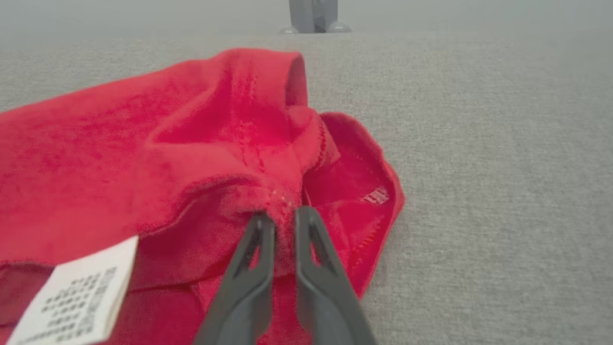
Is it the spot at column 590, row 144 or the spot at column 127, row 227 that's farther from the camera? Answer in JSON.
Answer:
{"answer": "spot at column 590, row 144"}
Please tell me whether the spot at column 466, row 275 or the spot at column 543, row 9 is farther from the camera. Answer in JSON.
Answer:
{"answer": "spot at column 543, row 9"}
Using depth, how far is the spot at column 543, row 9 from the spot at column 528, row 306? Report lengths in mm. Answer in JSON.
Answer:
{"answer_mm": 558}
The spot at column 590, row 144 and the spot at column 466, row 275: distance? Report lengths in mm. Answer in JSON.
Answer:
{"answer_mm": 105}
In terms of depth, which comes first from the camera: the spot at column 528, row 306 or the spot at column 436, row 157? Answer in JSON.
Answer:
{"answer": "spot at column 528, row 306"}
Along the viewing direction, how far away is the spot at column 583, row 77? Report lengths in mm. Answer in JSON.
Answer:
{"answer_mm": 234}
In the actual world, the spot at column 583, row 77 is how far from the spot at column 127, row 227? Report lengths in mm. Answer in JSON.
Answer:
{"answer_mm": 261}
